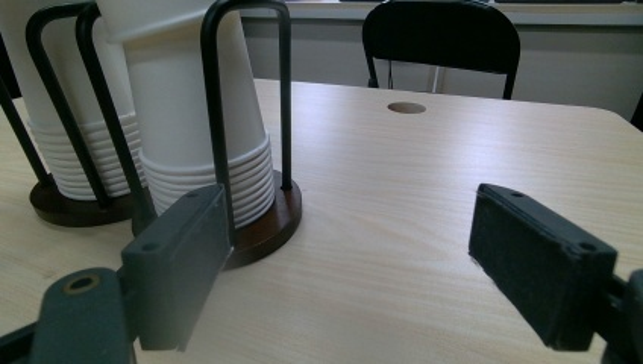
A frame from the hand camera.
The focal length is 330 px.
Input: What's the camera's distance to point 129,287?
Output: 6.5 centimeters
Input: which one is more distant point 558,94 or point 317,279
Output: point 558,94
Input: Estimate the real-world distance between point 558,94 and point 434,232.
Output: 147.3 centimeters
Input: Point 404,202 is how far from the camera?
Output: 23.9 centimeters
Input: What's the distance between point 404,202 and point 140,79?
Output: 18.0 centimeters
